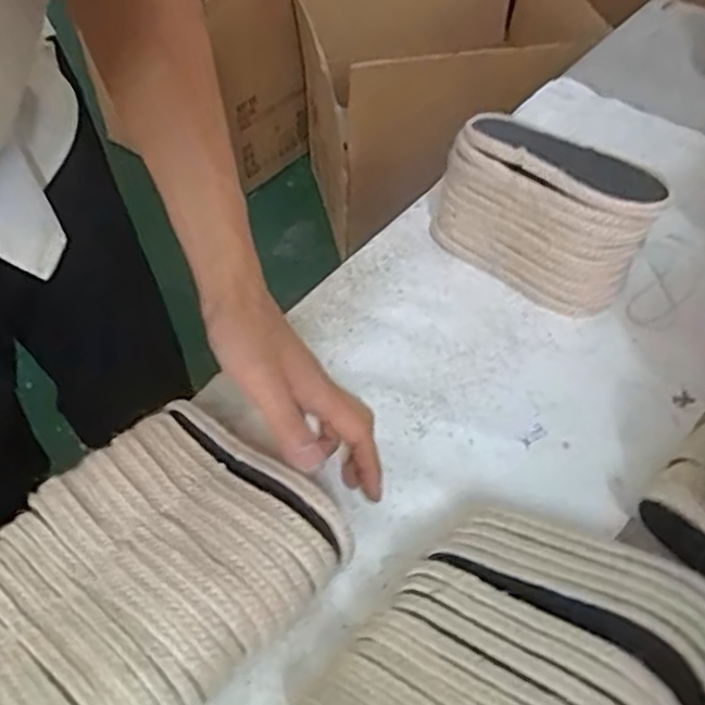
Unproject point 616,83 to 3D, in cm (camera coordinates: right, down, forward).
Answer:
(29.0, -29.4, 83.4)

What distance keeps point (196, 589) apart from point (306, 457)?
0.300 ft

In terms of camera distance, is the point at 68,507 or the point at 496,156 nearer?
the point at 68,507

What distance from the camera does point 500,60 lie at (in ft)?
4.812

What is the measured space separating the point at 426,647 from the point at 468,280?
34.2cm

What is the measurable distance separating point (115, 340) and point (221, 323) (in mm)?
308

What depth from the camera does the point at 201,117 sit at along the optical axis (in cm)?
41.9

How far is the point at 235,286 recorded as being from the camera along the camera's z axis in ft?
1.417

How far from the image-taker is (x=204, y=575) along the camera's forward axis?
1.240ft

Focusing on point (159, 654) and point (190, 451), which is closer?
point (159, 654)

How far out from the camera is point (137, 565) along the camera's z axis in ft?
1.274

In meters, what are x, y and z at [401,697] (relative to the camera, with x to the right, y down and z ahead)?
(0.024, 0.172, 0.354)

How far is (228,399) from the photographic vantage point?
0.550m

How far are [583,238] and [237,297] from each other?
0.275m

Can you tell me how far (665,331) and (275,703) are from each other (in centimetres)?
40.6

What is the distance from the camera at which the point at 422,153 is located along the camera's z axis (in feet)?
5.483

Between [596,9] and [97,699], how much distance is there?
1.392 metres

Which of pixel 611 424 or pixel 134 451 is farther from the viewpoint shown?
pixel 611 424

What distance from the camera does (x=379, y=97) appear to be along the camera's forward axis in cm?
165.1

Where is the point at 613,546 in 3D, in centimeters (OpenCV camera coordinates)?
(14.6, 11.0, 40.8)

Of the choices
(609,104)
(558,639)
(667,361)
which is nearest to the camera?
(558,639)

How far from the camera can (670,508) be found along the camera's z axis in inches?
17.33

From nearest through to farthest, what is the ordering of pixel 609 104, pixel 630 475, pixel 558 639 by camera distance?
1. pixel 558 639
2. pixel 630 475
3. pixel 609 104
